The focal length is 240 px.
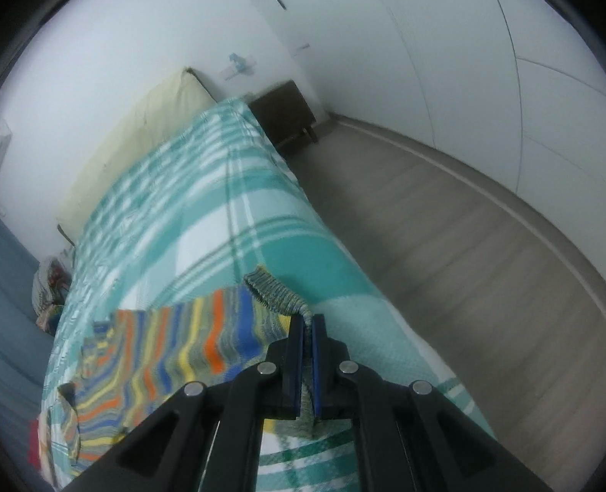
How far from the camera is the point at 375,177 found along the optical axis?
0.926 metres

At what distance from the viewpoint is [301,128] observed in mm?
1337

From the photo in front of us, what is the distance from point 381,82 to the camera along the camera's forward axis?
2.592ft

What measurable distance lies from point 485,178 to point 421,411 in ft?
2.739

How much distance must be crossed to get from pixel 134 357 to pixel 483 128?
91.5 cm

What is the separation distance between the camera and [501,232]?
522 millimetres

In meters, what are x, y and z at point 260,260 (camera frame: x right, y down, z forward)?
(-0.033, 0.011, 0.184)

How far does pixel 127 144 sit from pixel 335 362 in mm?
1678

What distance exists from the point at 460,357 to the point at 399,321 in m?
0.446

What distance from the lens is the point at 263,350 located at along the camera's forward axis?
0.126 meters

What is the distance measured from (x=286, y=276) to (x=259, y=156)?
0.317m

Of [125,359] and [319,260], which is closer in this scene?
[319,260]

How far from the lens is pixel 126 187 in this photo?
3.607ft

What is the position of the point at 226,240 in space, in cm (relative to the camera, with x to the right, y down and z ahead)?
(-7.4, -0.6, 22.3)

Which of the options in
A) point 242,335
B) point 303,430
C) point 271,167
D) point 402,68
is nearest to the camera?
point 303,430

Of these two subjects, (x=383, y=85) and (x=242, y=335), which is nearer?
(x=242, y=335)

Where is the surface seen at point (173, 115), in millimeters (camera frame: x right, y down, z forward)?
(-783, -809, 1135)

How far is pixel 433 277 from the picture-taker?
560 millimetres

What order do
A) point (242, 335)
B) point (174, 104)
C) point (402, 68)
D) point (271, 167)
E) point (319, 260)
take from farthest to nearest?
point (174, 104), point (402, 68), point (271, 167), point (319, 260), point (242, 335)

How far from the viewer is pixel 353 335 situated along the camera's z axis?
0.409 ft

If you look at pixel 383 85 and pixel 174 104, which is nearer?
pixel 383 85

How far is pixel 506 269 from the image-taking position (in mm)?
457

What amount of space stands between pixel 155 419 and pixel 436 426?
78 millimetres
